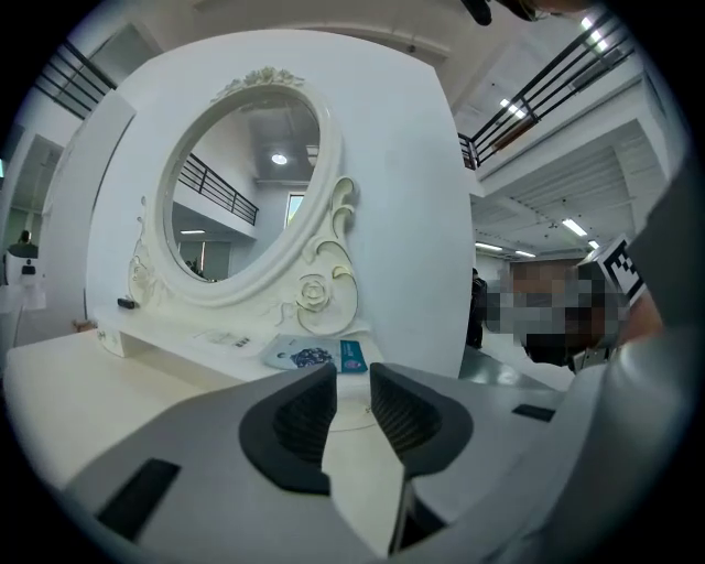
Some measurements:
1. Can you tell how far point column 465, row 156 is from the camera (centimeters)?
223.8
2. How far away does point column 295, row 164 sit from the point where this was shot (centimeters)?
34.3
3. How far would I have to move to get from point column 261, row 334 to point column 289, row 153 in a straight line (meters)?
0.428
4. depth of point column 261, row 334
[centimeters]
28.3
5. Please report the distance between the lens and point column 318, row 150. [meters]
0.289
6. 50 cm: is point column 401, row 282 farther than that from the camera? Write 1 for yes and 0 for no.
0
